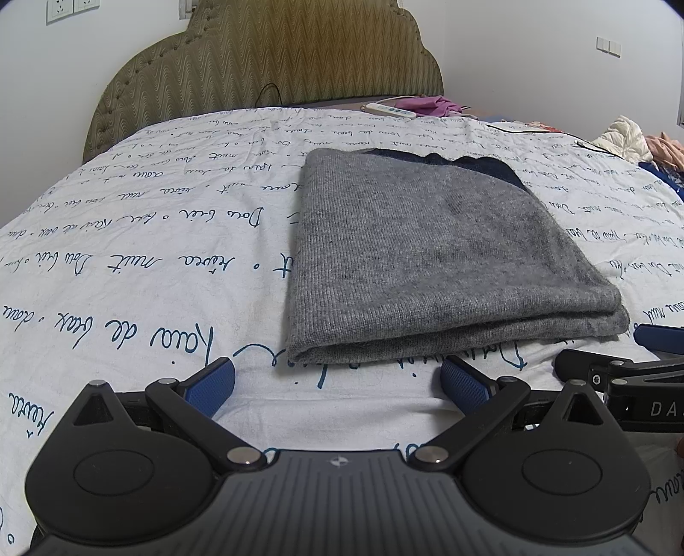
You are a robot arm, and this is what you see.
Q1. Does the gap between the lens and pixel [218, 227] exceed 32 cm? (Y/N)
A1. N

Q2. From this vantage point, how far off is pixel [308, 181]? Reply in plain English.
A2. Pixel [308, 181] appears at a camera distance of 23.1 cm.

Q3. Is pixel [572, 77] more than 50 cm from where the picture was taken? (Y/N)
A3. Y

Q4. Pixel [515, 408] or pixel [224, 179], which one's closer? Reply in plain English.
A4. Comparing pixel [224, 179] with pixel [515, 408], the nearer to the camera is pixel [515, 408].

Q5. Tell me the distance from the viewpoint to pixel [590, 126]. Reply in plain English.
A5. The z-distance from the camera to pixel [590, 126] is 130.4 cm.

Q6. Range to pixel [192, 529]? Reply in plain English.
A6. Pixel [192, 529] lies at roughly 3.8 cm from the camera.

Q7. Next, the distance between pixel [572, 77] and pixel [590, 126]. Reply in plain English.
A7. Pixel [590, 126] lies at a distance from pixel [572, 77] of about 32.5 cm.

